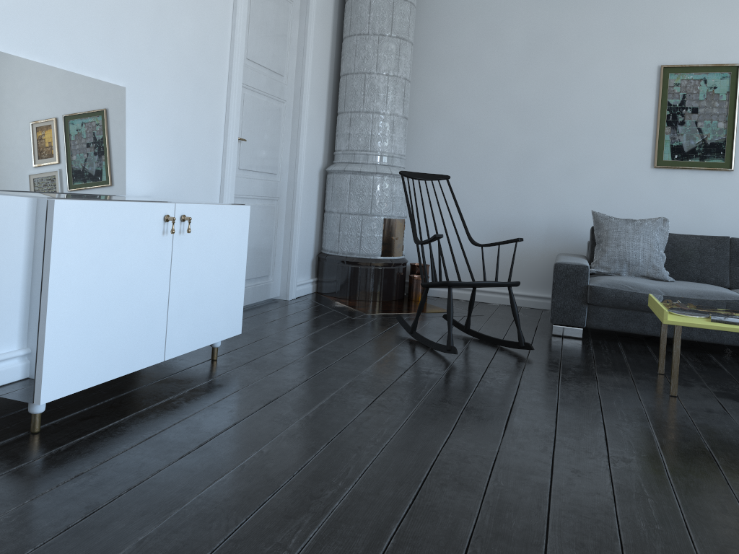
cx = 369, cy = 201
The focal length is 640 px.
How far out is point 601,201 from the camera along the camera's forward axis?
16.9 ft

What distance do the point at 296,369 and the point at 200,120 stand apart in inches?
60.1

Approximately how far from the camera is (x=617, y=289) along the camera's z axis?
4.01m

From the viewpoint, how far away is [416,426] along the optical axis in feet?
7.44

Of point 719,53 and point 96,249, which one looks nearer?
point 96,249

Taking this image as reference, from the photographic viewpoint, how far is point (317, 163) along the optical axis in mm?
5232

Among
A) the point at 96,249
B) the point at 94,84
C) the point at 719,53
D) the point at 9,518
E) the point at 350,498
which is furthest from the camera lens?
the point at 719,53

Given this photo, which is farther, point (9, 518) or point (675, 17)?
point (675, 17)

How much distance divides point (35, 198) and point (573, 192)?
14.0 feet

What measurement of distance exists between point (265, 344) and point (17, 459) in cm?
162

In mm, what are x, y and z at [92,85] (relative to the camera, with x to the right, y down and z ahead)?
(-1197, -500, 2742)

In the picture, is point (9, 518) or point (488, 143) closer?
point (9, 518)

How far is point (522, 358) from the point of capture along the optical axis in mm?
3436

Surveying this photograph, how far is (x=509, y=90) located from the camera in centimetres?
539

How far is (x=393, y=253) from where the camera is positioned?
517cm

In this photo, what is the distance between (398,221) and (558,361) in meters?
2.05

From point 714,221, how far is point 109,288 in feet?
14.7

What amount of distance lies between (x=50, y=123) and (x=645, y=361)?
3.24m

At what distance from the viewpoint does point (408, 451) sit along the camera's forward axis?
6.67 feet

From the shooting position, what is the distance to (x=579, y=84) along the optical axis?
5.22m

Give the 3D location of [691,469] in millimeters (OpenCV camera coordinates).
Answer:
(1035, 866, 2046)

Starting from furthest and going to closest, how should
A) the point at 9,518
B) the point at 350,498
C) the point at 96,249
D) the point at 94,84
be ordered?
1. the point at 94,84
2. the point at 96,249
3. the point at 350,498
4. the point at 9,518

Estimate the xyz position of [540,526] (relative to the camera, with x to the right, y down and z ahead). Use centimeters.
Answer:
(43, 82, 161)
